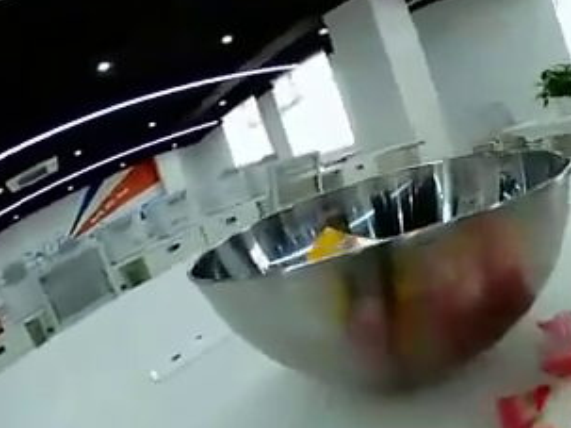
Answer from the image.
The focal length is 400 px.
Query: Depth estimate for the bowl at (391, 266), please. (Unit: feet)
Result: Close to 0.4 ft.
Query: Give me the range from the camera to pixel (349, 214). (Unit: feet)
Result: Somewhere near 0.9 ft.
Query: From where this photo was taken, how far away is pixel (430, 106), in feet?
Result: I'd estimate 14.0 ft.
